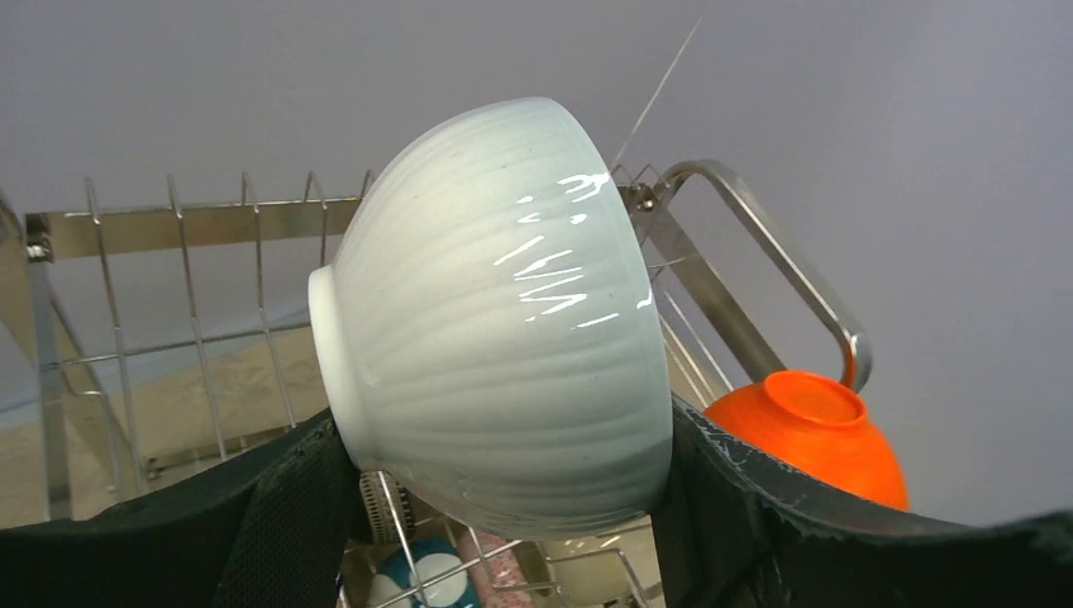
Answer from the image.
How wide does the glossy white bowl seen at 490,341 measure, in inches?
2.7 in

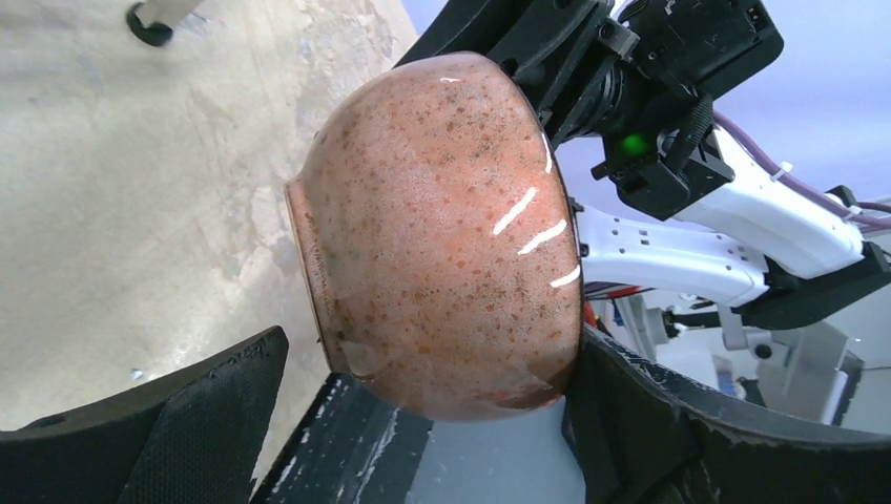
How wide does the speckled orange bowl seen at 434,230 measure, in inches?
2.8 in

